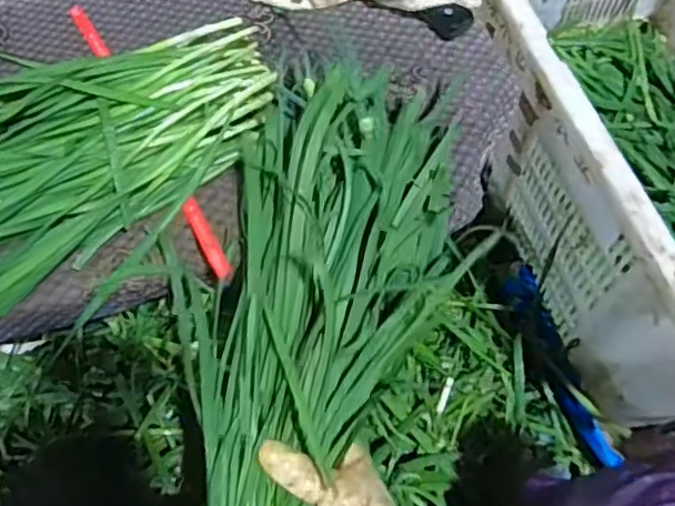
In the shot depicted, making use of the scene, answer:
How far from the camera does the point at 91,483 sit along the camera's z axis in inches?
21.34

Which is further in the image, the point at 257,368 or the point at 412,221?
the point at 412,221

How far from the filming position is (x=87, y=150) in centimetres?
47.6

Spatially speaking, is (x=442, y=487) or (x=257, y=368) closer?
(x=257, y=368)

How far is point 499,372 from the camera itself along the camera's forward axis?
73.0 centimetres

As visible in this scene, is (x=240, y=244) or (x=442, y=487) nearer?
(x=240, y=244)

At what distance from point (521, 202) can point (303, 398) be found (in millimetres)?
470

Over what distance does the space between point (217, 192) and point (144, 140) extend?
72mm

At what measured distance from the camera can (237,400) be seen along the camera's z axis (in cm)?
44.6

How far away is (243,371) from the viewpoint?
45.1 centimetres

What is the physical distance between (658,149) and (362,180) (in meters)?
0.628

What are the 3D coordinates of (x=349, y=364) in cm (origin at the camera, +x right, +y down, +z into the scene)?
(0.5, 7.8, 47.4)

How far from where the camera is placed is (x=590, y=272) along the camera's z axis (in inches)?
27.42

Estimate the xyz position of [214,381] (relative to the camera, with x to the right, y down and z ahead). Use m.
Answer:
(-0.088, 0.089, 0.455)

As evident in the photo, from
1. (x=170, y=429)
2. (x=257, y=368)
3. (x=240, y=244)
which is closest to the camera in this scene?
(x=257, y=368)

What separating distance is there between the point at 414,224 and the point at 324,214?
0.235 ft

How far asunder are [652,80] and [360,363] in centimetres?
77.9

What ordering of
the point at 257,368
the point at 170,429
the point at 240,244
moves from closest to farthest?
the point at 257,368
the point at 240,244
the point at 170,429

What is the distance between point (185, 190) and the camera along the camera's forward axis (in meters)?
0.505

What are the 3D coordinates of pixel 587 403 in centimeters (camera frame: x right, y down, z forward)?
(27.1, 16.4, 78.1)

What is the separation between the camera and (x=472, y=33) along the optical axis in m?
0.621

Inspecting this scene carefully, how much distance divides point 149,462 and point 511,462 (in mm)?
396

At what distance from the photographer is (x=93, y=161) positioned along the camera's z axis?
1.578 ft
